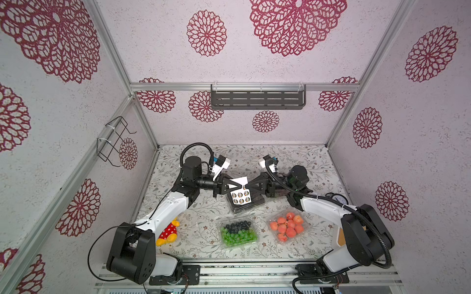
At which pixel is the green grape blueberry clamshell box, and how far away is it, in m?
(234, 233), 0.830 m
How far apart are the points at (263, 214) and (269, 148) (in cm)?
48.2
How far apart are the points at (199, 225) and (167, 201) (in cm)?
38.8
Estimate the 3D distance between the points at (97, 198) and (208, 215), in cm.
48.4
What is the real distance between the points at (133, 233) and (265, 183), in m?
0.440
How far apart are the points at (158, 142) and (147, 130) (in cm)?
14.7
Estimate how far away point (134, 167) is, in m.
1.031
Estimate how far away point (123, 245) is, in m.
0.428
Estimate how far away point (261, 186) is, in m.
0.693
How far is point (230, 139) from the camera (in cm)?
125.4
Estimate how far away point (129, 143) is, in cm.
97.7
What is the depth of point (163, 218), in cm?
49.7
